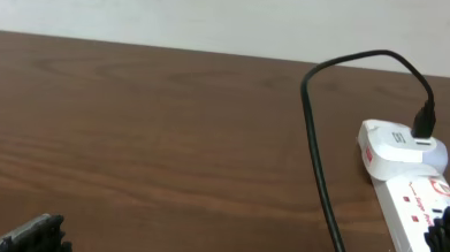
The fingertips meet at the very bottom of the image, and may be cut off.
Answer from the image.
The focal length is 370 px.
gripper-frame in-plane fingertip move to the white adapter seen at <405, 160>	Right: 14.4 centimetres, down: 10.2 centimetres.
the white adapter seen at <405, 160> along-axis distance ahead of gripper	20.8 centimetres.
